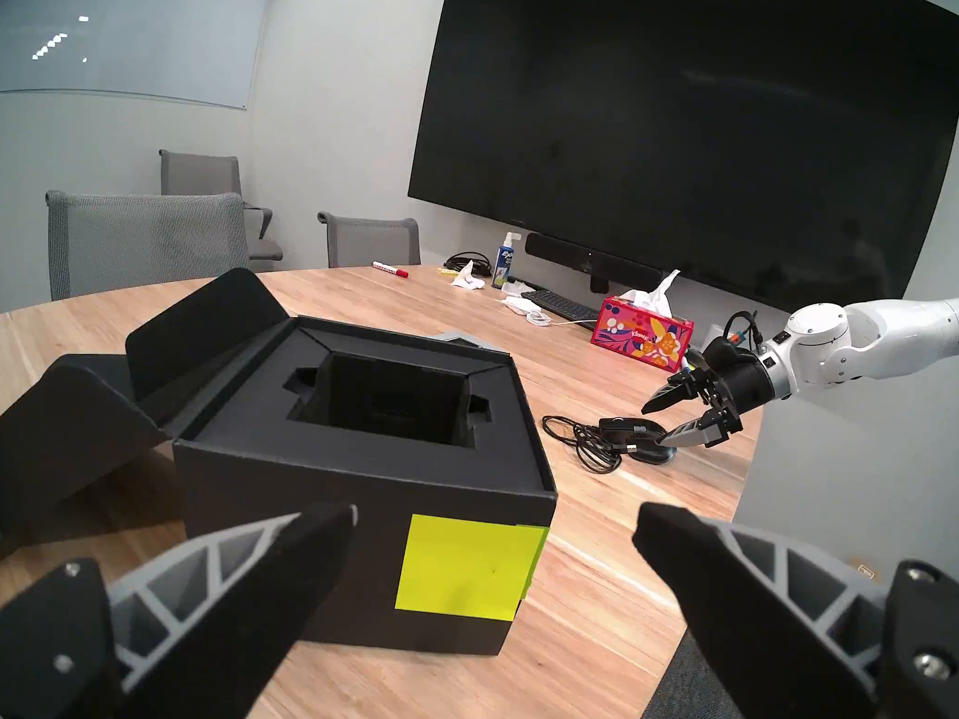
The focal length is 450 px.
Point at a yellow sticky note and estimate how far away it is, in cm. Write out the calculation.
Position in the image: (462, 562)
Edge pixels: (403, 560), (532, 574)
Apparent size = √((532 − 403)² + (574 − 560)²) = 130 px
Physical size ≈ 7.9 cm
Distance = focal length × physical size / apparent size = 450 × 7.9 / 130 = 27.3 cm
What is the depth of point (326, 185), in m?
2.115
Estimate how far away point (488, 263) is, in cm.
170.1
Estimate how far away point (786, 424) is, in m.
1.344
